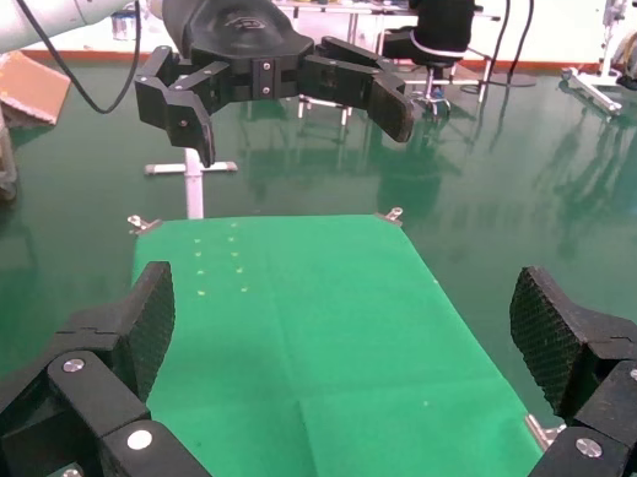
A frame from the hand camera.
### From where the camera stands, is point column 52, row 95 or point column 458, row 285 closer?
Going with point column 458, row 285.

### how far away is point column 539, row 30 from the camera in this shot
The depth is 4.75 m.

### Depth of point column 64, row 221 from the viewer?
Estimated at 2.40 m.

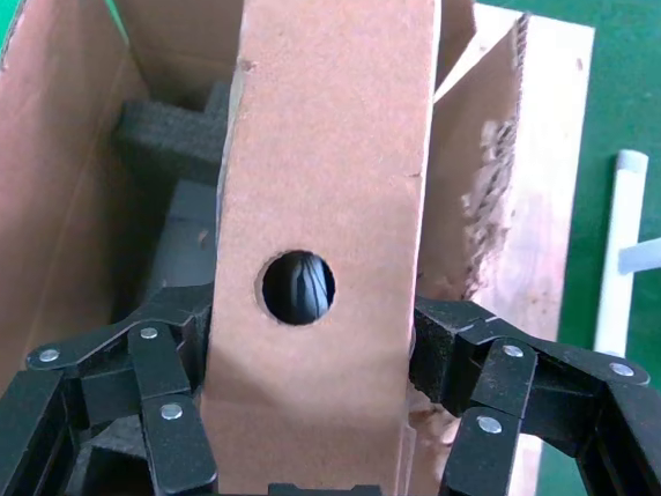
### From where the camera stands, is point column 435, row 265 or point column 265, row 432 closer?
Going with point column 265, row 432.

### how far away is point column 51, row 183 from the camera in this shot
The depth is 0.36 m.

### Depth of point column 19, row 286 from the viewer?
Estimated at 0.35 m.

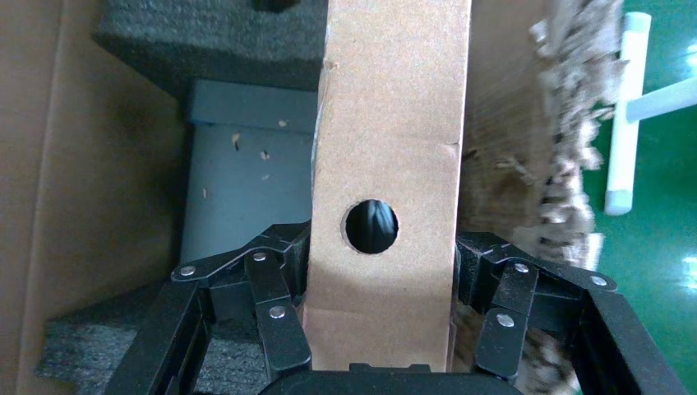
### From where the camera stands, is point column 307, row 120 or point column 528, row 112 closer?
Going with point column 528, row 112.

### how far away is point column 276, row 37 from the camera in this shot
The depth is 0.27 m.

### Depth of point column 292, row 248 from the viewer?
Estimated at 0.12 m.

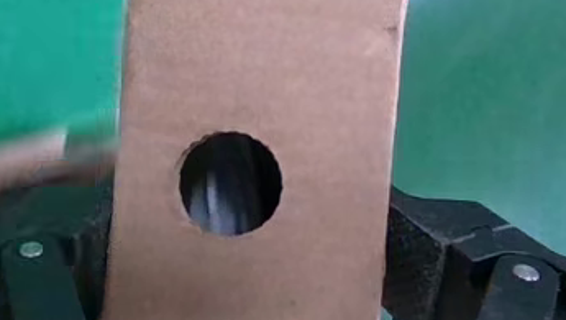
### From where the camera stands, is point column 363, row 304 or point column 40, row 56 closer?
Going with point column 363, row 304.

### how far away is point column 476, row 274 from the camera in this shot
The depth is 0.12 m.

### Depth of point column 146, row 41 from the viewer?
Estimated at 0.12 m.

